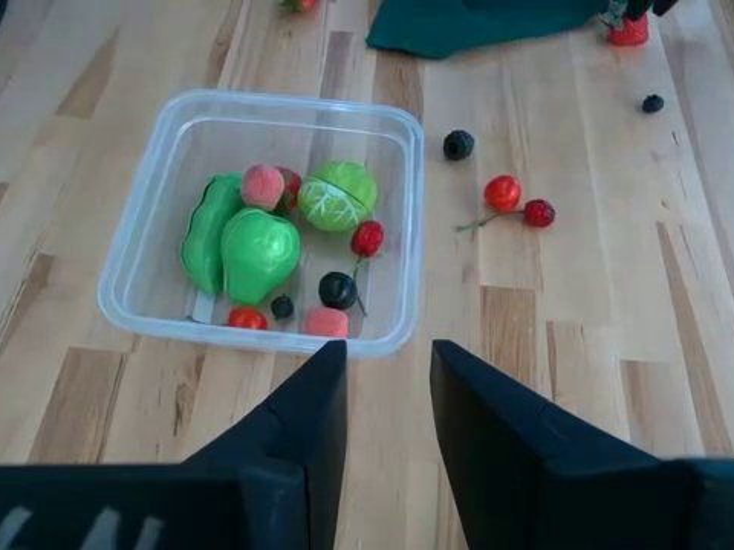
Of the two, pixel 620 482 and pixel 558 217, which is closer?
pixel 620 482

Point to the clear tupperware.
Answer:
[292,104]

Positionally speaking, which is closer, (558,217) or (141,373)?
(141,373)

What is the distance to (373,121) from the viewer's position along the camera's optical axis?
37.9 centimetres

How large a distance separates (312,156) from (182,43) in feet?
0.617

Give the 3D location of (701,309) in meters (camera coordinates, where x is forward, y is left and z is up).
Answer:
(0.355, -0.234, -0.024)

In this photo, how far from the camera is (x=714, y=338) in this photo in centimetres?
34.6

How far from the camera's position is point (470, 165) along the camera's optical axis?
0.402 m

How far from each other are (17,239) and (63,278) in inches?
2.08

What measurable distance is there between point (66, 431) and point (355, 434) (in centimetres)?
17.6

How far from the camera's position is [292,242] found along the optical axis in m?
0.320

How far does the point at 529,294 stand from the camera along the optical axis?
13.84 inches

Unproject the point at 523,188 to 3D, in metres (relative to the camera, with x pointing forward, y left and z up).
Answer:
(0.394, -0.122, 0.068)

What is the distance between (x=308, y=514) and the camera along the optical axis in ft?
0.198

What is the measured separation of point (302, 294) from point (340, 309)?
1.15 inches

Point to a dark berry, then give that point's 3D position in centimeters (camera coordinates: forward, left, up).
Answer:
(459, 145), at (38.6, -7.1, 10.0)

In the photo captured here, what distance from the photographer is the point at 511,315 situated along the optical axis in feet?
1.126

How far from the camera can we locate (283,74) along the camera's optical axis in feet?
1.449

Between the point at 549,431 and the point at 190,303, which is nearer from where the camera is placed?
the point at 549,431
